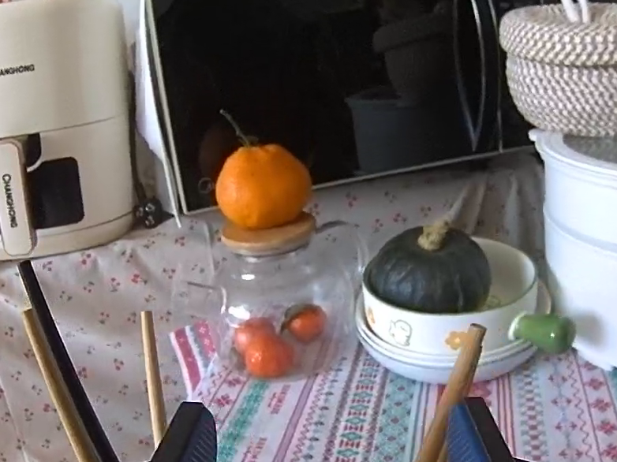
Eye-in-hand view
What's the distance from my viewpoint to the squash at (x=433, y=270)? Depth: 460mm.
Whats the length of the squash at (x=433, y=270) It's 103mm long.
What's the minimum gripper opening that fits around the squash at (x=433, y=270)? Approximately 72mm.
